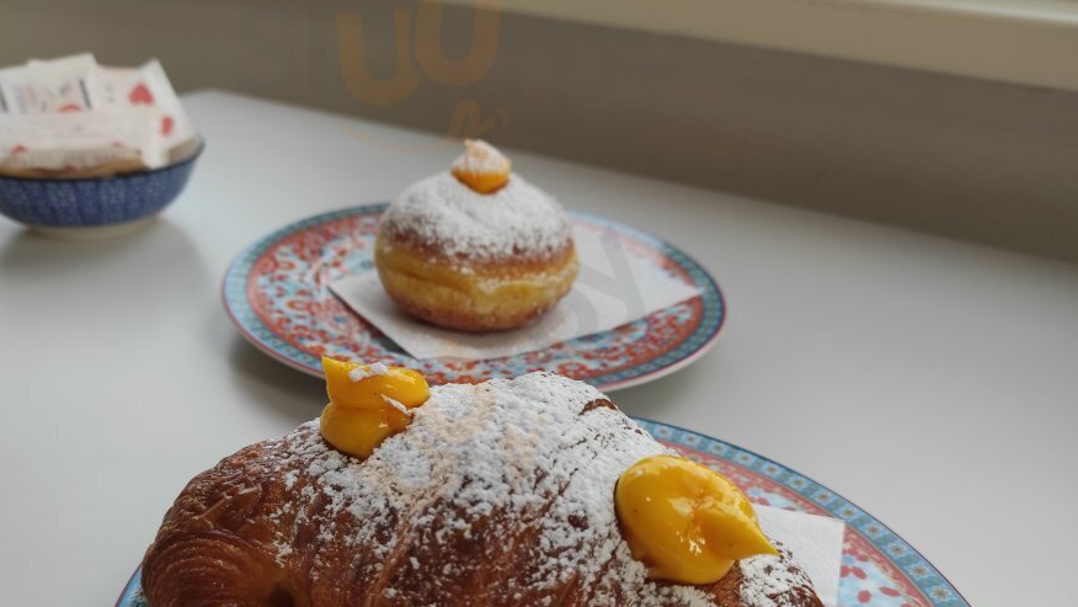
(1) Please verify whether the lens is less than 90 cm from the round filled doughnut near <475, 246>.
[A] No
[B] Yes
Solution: B
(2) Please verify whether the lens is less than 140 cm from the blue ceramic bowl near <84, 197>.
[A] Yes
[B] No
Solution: A
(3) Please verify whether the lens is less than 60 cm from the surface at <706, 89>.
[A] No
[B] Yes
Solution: A
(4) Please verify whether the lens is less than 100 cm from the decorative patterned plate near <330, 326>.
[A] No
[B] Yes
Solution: B
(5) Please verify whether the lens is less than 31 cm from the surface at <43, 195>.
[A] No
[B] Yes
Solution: A
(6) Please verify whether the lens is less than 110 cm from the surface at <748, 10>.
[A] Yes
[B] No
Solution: A
